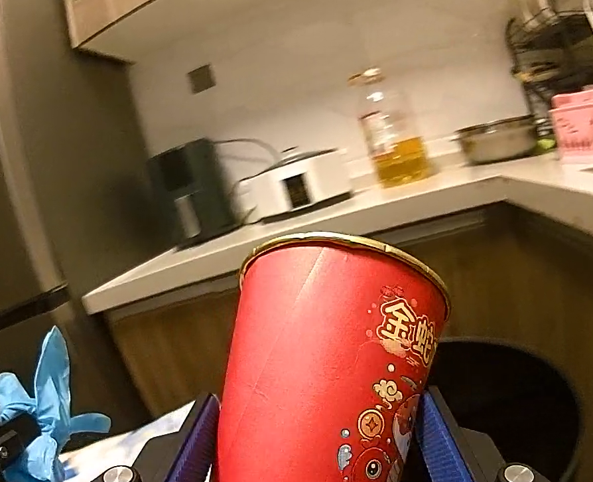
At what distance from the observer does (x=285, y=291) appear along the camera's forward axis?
10.8 cm

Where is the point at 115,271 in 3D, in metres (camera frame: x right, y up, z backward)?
(-0.507, -0.071, -1.049)

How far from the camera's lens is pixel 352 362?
95 mm

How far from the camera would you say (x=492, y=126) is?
974mm

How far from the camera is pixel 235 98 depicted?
131.1cm

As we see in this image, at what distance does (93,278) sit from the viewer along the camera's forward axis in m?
0.957

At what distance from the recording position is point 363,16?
1.182 meters

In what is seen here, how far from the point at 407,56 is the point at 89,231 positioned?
108.6cm

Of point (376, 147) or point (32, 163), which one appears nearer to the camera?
point (32, 163)

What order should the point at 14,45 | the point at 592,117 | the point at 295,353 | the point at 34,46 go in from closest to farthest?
the point at 295,353, the point at 592,117, the point at 14,45, the point at 34,46

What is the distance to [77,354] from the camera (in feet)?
2.709

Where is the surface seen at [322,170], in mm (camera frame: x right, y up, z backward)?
(65, 180, -1024)

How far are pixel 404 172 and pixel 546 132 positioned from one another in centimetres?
46.9

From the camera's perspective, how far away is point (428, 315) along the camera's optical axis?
0.350 ft

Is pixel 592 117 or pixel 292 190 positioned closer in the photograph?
pixel 592 117

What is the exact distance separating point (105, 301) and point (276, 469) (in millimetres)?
929

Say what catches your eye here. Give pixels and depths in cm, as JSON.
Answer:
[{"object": "red paper cup", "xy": [329, 392], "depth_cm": 9.2}, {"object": "glove", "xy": [48, 400], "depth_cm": 17.3}]

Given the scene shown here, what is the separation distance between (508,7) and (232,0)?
0.906 meters
